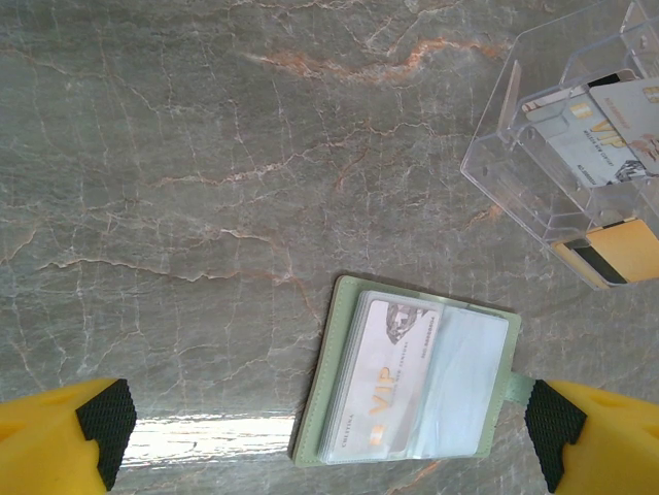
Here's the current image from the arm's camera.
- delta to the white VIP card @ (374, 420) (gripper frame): Right by 2.5 cm, down by 11.3 cm, forward by 9.3 cm
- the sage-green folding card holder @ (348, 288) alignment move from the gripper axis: Right by 1.0 cm, down by 4.1 cm
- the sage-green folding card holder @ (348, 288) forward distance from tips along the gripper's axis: 11.7 cm
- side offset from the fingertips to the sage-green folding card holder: Right by 1.0 cm
